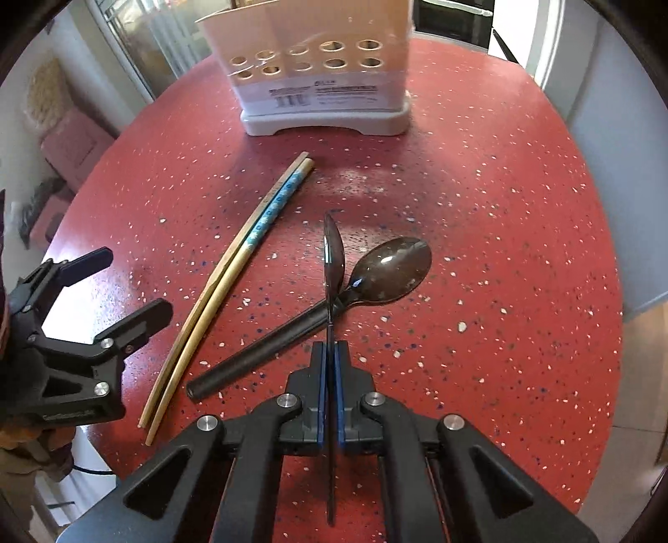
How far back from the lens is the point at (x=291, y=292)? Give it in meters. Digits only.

0.148

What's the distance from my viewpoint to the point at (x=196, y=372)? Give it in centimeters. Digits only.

13.9

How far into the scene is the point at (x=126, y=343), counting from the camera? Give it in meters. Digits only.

0.101

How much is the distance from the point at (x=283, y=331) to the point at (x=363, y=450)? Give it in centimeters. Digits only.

8.3

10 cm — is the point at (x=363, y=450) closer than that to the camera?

yes

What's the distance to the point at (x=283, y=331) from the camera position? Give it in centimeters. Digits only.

13.8

